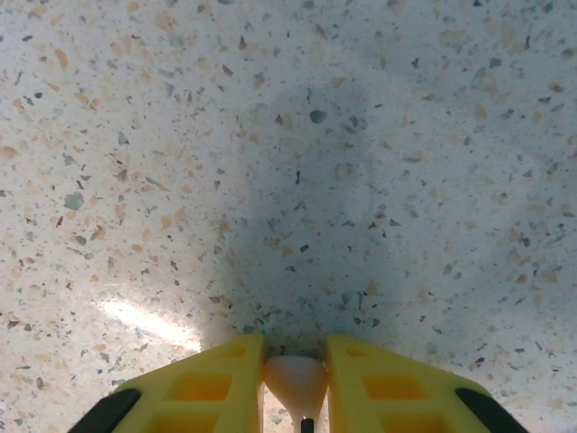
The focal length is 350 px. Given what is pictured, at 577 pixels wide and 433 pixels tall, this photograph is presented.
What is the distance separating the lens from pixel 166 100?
0.265 feet

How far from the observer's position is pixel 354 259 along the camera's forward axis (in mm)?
88

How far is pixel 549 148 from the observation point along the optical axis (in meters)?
0.081

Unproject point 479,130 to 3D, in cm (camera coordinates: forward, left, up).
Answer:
(8.1, -4.4, 2.1)

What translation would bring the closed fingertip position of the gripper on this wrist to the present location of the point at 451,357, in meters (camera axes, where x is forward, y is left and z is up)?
(0.001, -0.042, -0.002)

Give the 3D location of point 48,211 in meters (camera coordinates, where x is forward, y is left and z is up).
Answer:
(0.087, 0.060, 0.002)

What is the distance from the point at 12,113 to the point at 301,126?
68mm

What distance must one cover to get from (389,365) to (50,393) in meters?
0.094

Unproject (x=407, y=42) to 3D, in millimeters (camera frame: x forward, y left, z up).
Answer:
(77, -26, 39)

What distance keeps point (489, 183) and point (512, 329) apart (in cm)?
4.0

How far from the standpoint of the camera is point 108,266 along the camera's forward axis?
0.295 feet

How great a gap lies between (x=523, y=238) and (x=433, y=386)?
47mm

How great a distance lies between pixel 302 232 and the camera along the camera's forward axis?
8.7 centimetres

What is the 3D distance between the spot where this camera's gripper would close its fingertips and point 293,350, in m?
0.001

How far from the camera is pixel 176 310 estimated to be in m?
0.092

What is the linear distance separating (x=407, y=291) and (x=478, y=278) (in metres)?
0.018

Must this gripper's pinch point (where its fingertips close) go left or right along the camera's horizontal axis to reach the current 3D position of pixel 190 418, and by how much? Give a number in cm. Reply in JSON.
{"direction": "left", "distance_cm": 1.8}

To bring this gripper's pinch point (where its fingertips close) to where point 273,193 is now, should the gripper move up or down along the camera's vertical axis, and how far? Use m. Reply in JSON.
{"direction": "up", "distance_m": 0.041}

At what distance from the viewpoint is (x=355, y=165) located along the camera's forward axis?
0.083 meters

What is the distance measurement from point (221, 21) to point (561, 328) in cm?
11.3

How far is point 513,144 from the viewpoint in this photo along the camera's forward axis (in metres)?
0.081

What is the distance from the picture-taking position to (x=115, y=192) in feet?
0.281
